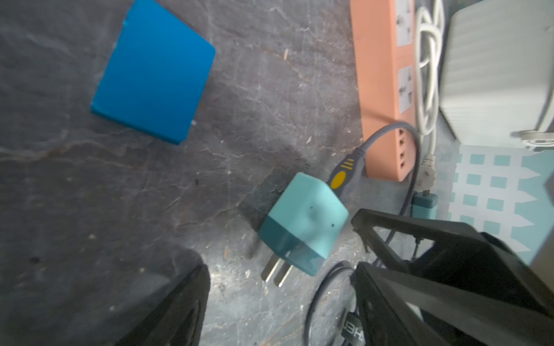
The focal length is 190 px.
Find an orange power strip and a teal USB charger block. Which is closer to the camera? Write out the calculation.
Orange power strip: at (383, 19), depth ≈ 14.2 cm
Teal USB charger block: at (303, 225), depth ≈ 10.3 cm
Compare the depths: 10.3 < 14.2
Closer: teal USB charger block
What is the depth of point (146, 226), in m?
0.078
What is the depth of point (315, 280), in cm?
16.0
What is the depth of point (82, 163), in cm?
6.4
